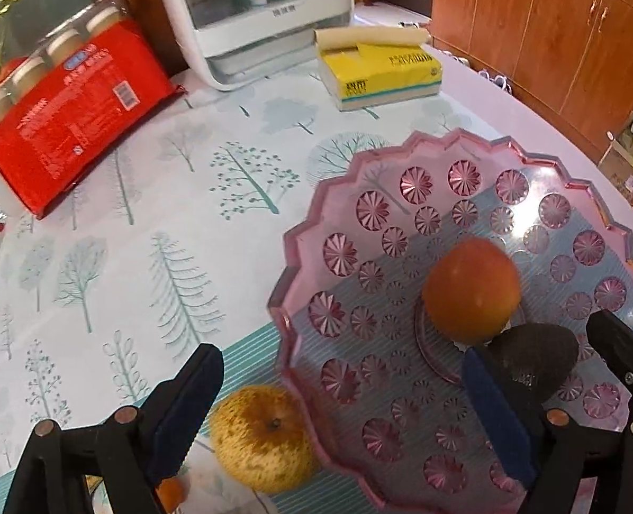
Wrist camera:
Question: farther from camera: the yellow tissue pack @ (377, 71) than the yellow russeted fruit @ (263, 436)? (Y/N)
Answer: Y

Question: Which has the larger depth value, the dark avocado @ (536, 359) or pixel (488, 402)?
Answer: the dark avocado @ (536, 359)

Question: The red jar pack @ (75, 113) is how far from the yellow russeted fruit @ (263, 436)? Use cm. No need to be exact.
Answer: roughly 45 cm

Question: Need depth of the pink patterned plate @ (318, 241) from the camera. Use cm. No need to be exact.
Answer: roughly 21 cm

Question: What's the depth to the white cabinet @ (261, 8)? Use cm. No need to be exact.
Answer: roughly 32 cm

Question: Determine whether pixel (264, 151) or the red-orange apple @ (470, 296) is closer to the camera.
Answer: the red-orange apple @ (470, 296)

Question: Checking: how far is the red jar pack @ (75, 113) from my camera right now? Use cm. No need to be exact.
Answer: roughly 32 cm

